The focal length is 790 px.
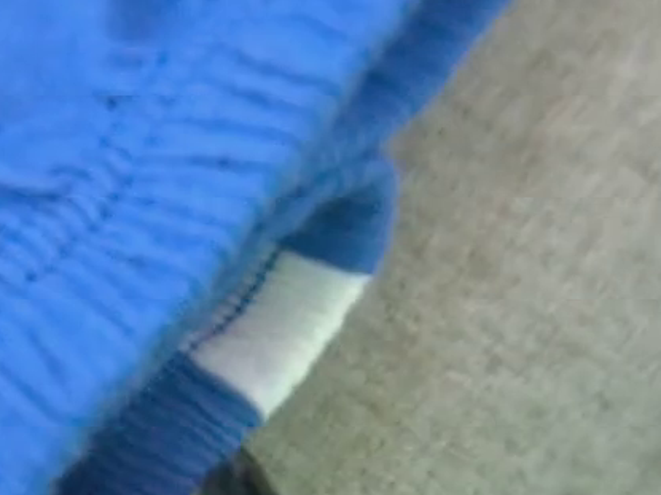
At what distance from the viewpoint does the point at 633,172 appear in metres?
0.125

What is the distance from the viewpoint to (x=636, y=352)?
0.399 feet

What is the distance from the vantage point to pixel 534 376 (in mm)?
119

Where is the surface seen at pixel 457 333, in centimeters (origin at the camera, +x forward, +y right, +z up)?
(11.9, 1.7, -1.2)

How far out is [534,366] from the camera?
0.119 m

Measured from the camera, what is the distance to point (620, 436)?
0.120 m

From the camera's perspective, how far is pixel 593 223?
0.123 metres

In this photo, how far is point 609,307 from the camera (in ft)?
0.400

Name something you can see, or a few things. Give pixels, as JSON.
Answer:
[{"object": "elastic waistband", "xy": [89, 252]}]

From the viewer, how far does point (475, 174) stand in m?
0.122
